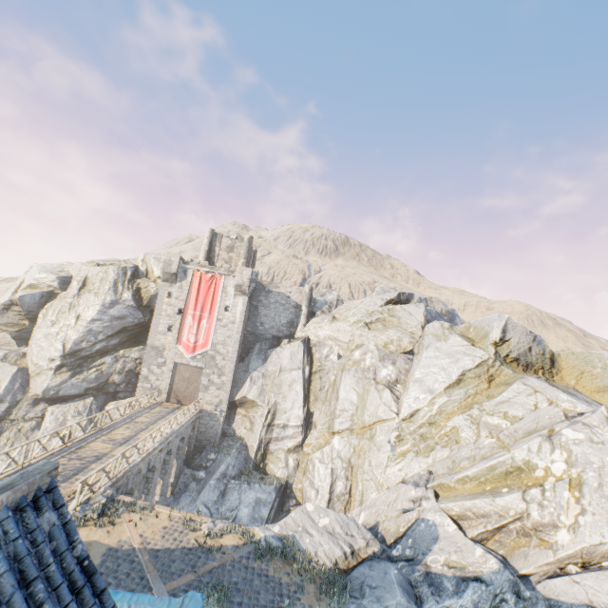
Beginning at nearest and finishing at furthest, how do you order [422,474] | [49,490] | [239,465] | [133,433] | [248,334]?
[49,490] < [422,474] < [133,433] < [239,465] < [248,334]

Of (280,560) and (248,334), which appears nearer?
(280,560)

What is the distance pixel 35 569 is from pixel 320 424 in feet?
83.1

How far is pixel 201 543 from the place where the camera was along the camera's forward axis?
1142 cm

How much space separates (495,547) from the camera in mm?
11836

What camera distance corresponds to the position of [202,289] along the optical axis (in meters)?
31.3

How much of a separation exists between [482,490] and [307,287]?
25.1 meters

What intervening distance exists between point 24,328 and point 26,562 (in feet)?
136

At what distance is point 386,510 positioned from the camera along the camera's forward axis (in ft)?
49.9

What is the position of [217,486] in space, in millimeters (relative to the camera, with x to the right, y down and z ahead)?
(-7211, 15171, 25219)

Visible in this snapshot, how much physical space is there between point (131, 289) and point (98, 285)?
3.43 meters

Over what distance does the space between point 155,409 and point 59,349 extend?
11747 millimetres

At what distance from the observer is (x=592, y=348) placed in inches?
2291

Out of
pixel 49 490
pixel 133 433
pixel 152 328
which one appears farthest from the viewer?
pixel 152 328

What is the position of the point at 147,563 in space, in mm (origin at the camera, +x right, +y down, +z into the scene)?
(-5265, 8754, 10242)

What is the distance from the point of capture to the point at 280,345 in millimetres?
33375

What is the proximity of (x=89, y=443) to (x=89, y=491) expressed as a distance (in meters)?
6.01

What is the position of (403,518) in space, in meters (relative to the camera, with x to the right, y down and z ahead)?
(4.55, 9.81, 13.92)

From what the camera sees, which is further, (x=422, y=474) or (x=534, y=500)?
(x=422, y=474)

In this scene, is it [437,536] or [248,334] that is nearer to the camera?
[437,536]

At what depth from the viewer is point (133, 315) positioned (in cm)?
3189

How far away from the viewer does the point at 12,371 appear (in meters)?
29.9

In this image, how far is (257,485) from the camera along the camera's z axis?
80.9ft
